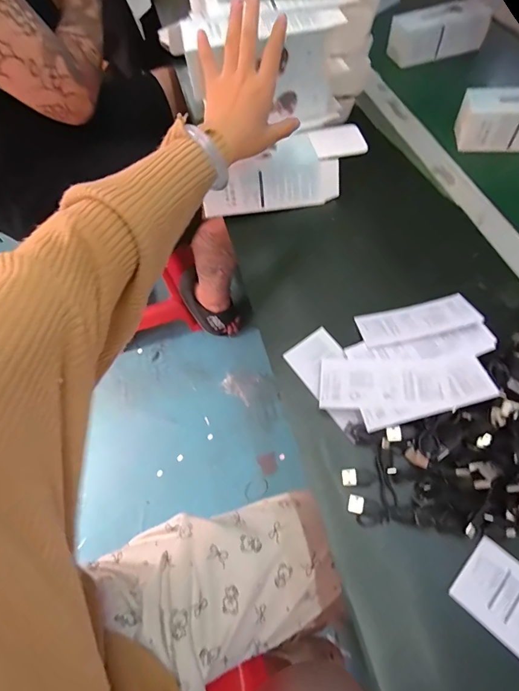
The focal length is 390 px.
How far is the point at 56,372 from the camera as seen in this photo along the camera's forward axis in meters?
0.286

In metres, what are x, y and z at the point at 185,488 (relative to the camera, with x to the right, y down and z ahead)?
(-0.206, 0.402, 1.096)

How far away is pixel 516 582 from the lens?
30.3 centimetres

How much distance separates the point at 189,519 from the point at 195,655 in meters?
0.134

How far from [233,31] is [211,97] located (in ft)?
0.232

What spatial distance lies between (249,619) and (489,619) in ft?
0.873

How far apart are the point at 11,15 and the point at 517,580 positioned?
0.914 meters

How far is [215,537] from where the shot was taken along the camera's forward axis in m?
0.464

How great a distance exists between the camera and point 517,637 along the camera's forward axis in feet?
0.940

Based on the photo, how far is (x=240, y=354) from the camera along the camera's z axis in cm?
126.3

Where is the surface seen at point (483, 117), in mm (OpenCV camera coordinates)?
(319, -325, 545)

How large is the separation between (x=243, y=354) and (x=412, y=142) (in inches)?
31.68

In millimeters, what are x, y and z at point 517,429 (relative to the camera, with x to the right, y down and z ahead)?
(219, 71, 326)

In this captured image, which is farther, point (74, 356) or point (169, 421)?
point (169, 421)

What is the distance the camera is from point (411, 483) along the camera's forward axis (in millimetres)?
351

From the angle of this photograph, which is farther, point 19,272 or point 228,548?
point 228,548

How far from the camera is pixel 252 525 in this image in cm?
48.3

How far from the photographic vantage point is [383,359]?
0.395 metres

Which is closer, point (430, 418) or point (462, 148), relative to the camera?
point (430, 418)

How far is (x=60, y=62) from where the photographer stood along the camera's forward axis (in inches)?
25.16

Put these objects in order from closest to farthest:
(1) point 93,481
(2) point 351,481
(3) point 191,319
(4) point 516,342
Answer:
(2) point 351,481
(4) point 516,342
(1) point 93,481
(3) point 191,319

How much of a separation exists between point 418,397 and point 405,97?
642 millimetres

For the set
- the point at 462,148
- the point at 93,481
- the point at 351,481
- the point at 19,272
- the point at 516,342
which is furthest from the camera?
the point at 93,481
